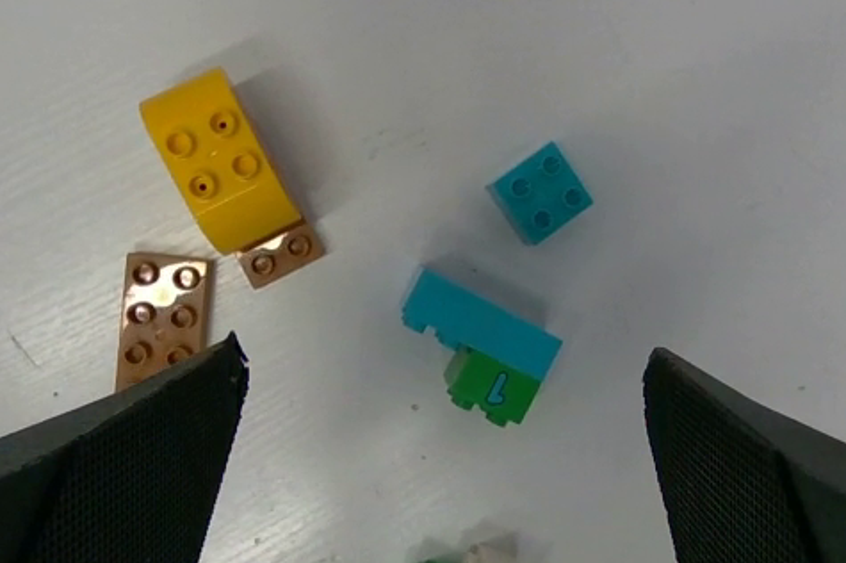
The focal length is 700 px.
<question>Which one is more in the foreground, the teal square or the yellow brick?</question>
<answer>yellow brick</answer>
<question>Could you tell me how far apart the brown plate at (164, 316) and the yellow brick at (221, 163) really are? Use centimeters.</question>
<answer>7.6</answer>
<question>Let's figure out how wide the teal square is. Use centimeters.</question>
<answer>3.4</answer>
